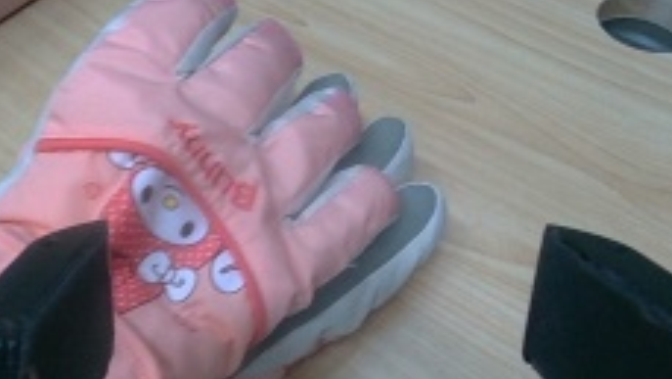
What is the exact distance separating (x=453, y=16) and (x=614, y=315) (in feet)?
0.950

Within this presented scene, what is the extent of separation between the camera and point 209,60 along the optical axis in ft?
0.678

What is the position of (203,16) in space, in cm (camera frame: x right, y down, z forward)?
(-4.3, -5.6, 20.8)

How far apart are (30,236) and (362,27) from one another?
0.227 metres

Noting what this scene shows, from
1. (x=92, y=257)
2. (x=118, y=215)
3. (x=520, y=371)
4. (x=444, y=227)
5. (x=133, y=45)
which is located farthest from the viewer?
(x=444, y=227)

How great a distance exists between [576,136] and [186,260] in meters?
0.198

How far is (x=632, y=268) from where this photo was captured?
0.086m

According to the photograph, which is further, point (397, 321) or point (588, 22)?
point (588, 22)

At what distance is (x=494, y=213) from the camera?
10.62 inches

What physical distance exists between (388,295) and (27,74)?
22.1cm

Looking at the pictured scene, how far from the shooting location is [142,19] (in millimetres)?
198

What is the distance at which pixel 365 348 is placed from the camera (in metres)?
0.230

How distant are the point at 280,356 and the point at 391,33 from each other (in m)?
0.197

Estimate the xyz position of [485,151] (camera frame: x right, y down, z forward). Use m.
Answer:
(0.064, -0.016, 0.291)

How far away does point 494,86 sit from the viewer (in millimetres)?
317

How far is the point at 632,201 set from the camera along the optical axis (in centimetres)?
27.6

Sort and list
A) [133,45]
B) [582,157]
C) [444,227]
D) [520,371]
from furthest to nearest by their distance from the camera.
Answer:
1. [582,157]
2. [444,227]
3. [520,371]
4. [133,45]

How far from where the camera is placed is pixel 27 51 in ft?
1.079

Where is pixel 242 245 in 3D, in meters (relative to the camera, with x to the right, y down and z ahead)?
(-0.027, 0.016, 0.178)

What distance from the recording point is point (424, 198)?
240mm

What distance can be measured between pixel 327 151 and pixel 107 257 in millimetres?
125

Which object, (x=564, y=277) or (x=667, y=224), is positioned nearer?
(x=564, y=277)

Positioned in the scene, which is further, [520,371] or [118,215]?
[520,371]
